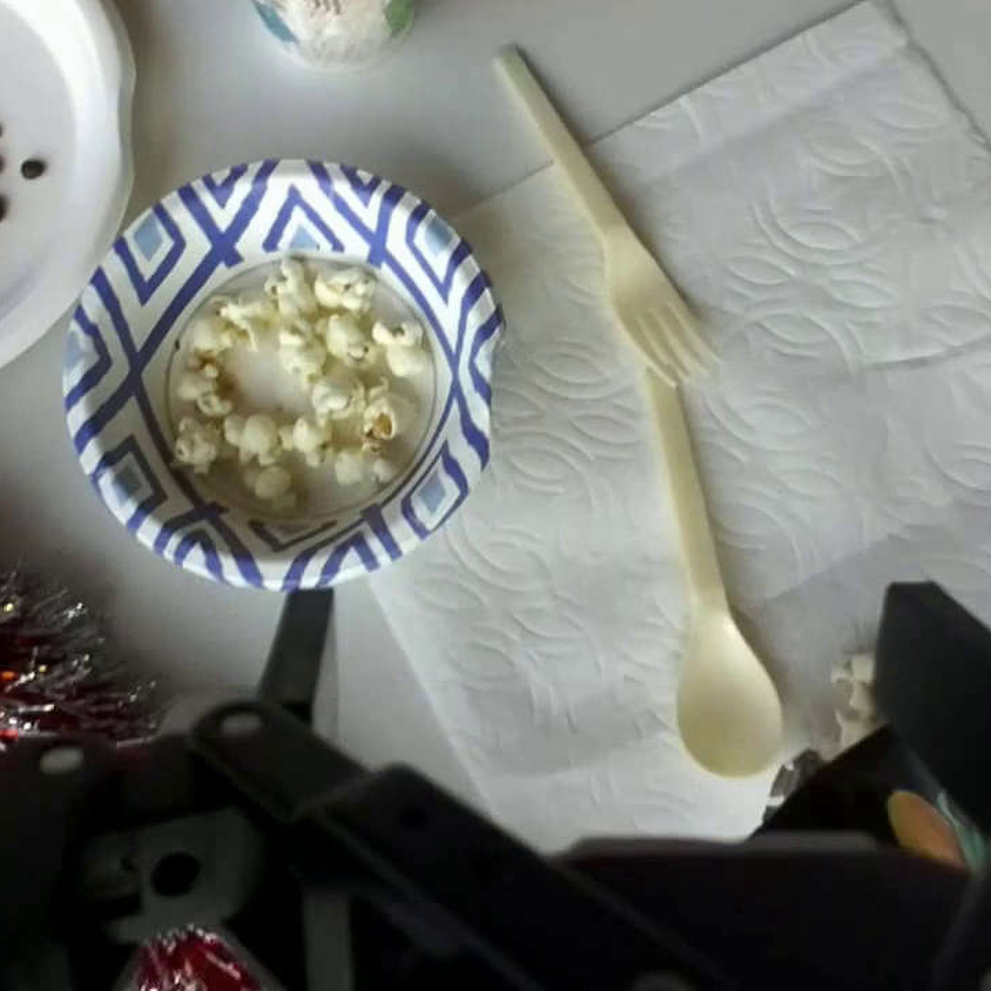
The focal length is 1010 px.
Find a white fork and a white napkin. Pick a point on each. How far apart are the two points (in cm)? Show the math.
White fork: pixel (629, 260), depth ≈ 37.4 cm
White napkin: pixel (841, 260), depth ≈ 37.2 cm
Gap in the image plane ≈ 7.8 cm
Depth gap = 37.4 − 37.2 = 0.2 cm
Distance = √(gap in the image plane² + depth gap²) = √(7.8² + 0.2²) = 7.8 cm
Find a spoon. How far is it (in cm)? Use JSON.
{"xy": [728, 695], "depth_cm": 34.0}
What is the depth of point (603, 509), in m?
0.359
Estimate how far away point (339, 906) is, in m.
0.095
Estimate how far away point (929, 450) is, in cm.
35.8
